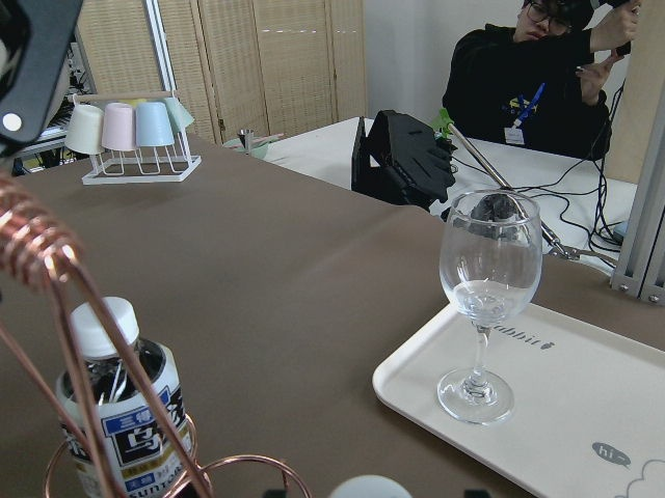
> In terms of distance from the camera, does the point at (x=215, y=111) exceed the point at (x=389, y=195)?
1. No 2. Yes
2. Yes
> Looking at this photo, is the point at (x=265, y=71) farther from the camera than the point at (x=231, y=434)?
1. No 2. Yes
2. Yes
> Estimate depth: the point at (x=185, y=398).
1. 1841 mm 2. 476 mm 3. 936 mm
2. 476 mm
> Is the point at (x=499, y=359) less than 200 mm from the camera?
1. No 2. Yes
1. No
